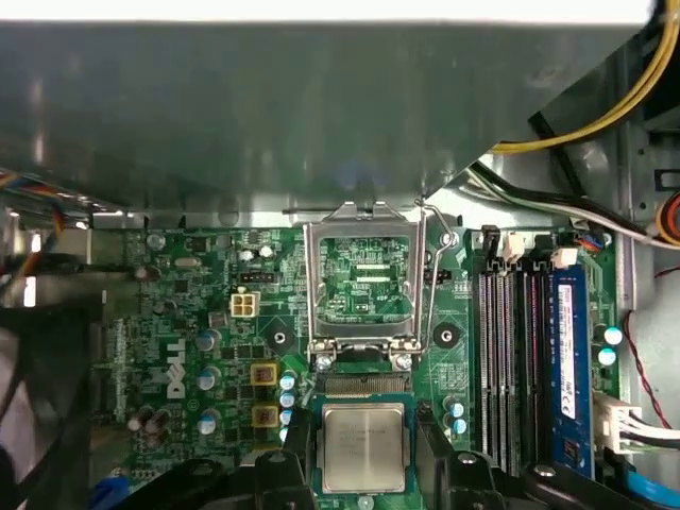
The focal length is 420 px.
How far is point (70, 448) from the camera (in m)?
0.133
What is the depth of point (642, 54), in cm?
20.1
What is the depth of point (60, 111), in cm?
7.7
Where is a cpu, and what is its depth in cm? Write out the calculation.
Location: (362, 452)
Endpoints: (322, 448), (406, 448)
Size in pixels = 406 − 322 = 84 px
Physical size ≈ 2.9 cm
Depth = focal length × physical size / size in pixels = 420 × 2.9 / 84 = 14.5 cm
